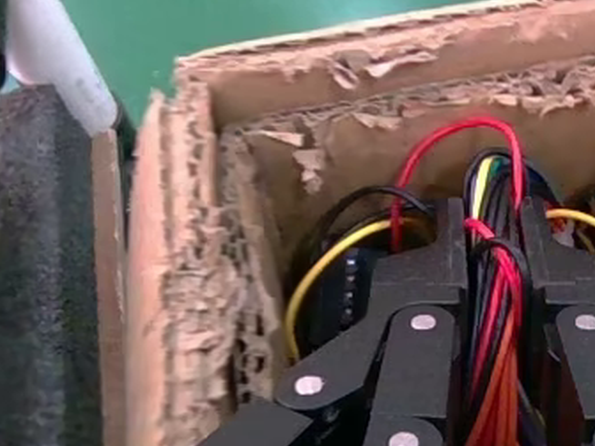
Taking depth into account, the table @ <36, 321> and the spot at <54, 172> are 5.2 centimeters apart.
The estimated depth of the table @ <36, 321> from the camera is 24.4 centimeters.
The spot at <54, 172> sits 26.9 centimeters from the camera.
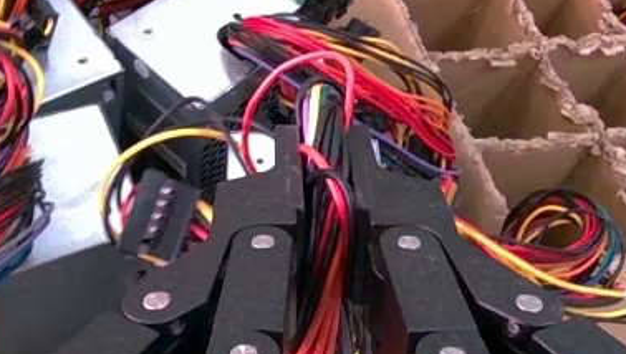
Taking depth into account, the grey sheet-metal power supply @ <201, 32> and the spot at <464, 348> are 35.6 centimeters apart.
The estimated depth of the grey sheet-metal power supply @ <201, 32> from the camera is 42.5 centimeters.
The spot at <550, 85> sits 47.5 centimeters from the camera.
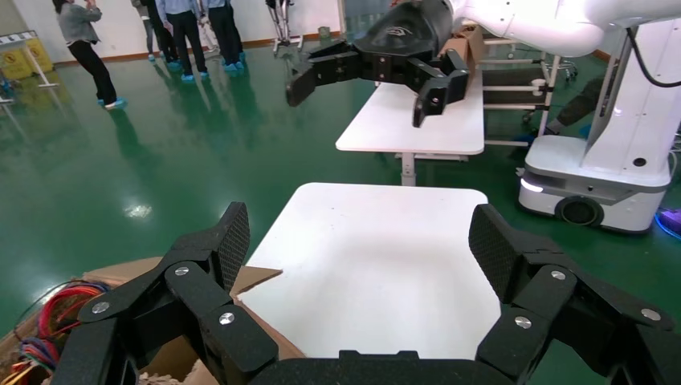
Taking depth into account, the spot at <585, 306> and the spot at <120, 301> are 13.0 centimeters apart.
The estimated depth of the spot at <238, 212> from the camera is 14.4 centimeters.
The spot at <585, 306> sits 10.0 centimeters from the camera.
